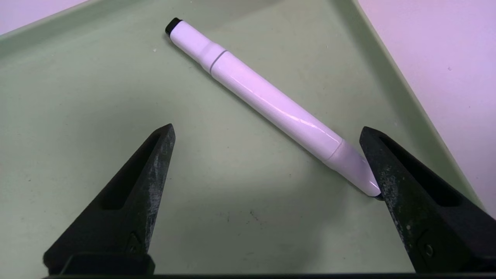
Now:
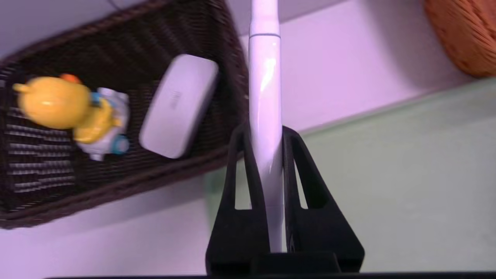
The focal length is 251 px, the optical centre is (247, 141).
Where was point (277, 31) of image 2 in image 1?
moved
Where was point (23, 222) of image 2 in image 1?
out of view
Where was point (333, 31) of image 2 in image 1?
out of view
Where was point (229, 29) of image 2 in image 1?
out of view
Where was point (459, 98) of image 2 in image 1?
out of view
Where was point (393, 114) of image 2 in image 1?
[108, 22]
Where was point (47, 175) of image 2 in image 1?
out of view
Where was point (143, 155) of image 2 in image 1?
out of view
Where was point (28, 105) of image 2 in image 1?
out of view
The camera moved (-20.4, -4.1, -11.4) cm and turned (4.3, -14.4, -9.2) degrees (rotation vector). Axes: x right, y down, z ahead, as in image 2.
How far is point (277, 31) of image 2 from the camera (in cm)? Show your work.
Match in image 1: it moved, so can't triangulate
Depth by eye ≈ 11.7 cm
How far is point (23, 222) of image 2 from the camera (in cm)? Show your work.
Match in image 1: out of view, so can't triangulate
Depth by eye ≈ 24.0 cm
